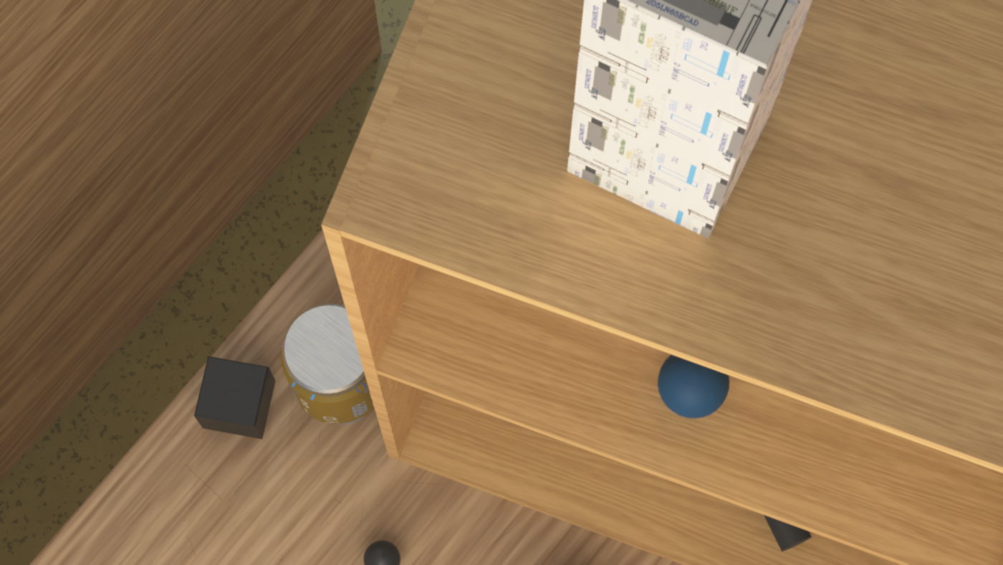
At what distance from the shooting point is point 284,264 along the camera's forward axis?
7.917ft

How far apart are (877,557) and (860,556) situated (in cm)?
1.3

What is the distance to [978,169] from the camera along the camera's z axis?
0.910 m

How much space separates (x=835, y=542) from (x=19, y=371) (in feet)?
3.563

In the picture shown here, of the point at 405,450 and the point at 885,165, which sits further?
the point at 405,450

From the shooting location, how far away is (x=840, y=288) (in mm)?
893

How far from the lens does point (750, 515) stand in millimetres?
1422

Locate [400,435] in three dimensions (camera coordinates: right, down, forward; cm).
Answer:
(-7.3, 11.1, 139.5)

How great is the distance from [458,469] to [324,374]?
0.460ft

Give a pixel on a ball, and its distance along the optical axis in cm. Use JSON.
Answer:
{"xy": [691, 388], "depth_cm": 112.3}

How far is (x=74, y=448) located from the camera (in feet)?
7.701

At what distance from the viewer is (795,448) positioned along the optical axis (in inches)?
45.44

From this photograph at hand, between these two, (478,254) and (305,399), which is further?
(305,399)

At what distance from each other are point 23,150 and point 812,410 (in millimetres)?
925

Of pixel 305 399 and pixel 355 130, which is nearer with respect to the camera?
pixel 305 399

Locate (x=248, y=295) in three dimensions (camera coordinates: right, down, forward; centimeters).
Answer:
(-31.7, 1.6, 240.2)

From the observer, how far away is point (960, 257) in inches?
35.33

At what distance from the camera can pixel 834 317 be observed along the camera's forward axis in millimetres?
889
